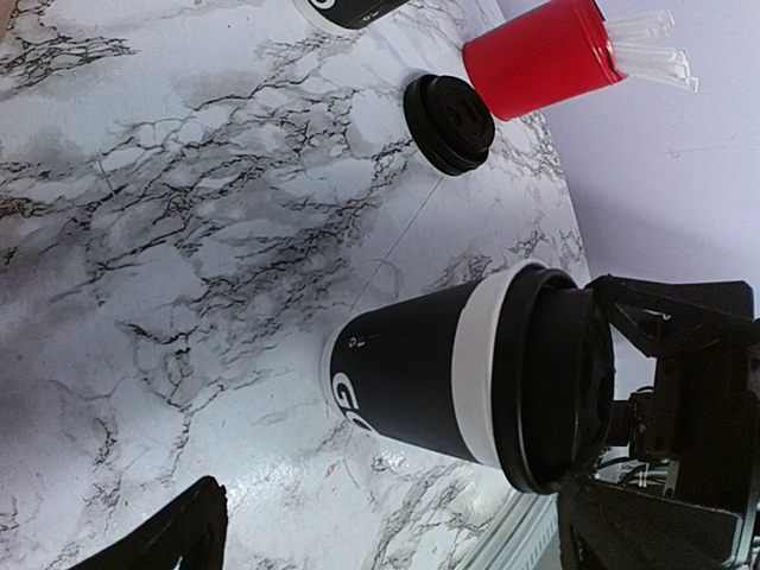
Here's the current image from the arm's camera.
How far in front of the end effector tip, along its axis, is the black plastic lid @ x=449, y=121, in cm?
Along where the gripper points, the separation between its tips and the black plastic lid @ x=449, y=121 is 24.5 centimetres.
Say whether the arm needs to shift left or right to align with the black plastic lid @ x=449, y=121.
To grasp the black plastic lid @ x=449, y=121, the jaws have to slide right.
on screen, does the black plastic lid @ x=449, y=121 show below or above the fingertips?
In the frame, the black plastic lid @ x=449, y=121 is above the fingertips.
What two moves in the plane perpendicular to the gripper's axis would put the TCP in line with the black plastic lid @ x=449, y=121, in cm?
To line the gripper up with the black plastic lid @ x=449, y=121 in its own frame, it should move 4.5 centimetres to the right and 8.7 centimetres up.
